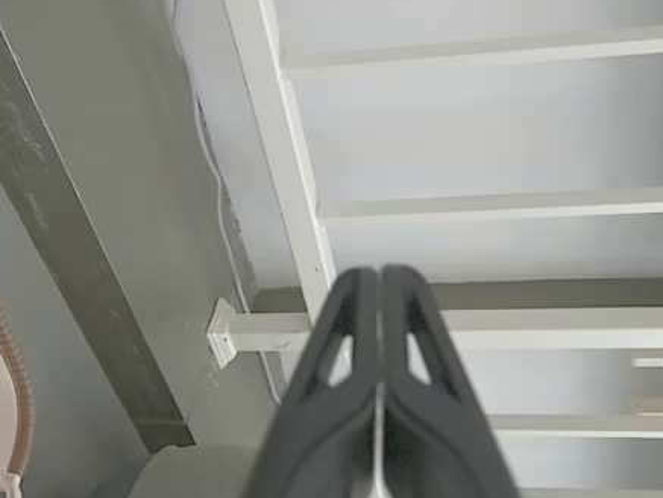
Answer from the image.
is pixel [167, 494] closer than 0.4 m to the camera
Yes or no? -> no
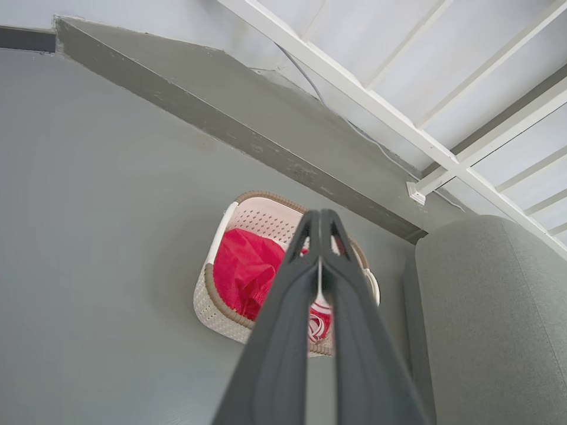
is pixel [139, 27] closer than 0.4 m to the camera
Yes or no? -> no
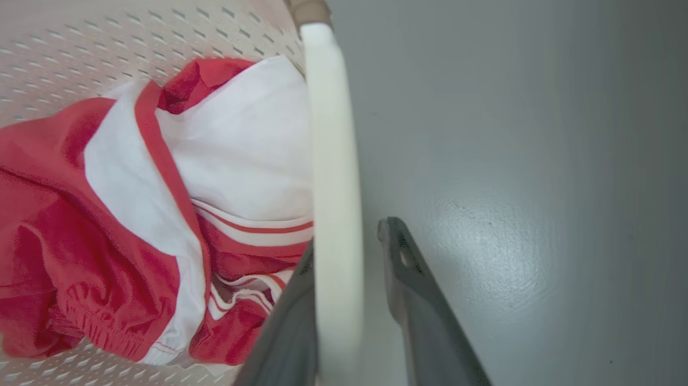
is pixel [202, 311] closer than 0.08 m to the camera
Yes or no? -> no
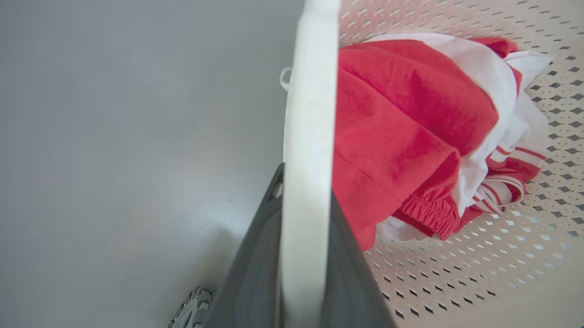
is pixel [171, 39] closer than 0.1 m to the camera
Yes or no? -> no
